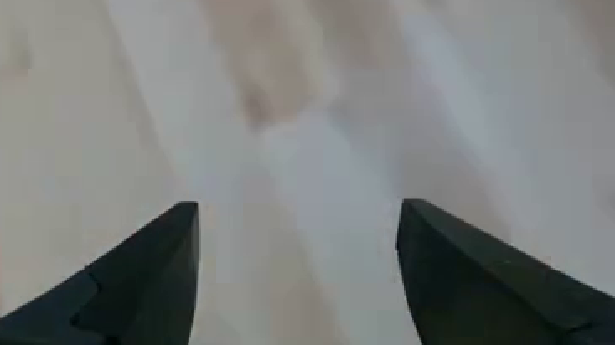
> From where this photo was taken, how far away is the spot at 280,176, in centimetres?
~24.3cm
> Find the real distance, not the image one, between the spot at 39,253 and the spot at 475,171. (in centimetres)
~19.7cm
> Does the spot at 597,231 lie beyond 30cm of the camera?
no
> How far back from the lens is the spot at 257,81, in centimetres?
~24.8cm
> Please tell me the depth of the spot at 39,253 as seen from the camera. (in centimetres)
~23.8cm
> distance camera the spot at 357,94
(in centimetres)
~24.7cm
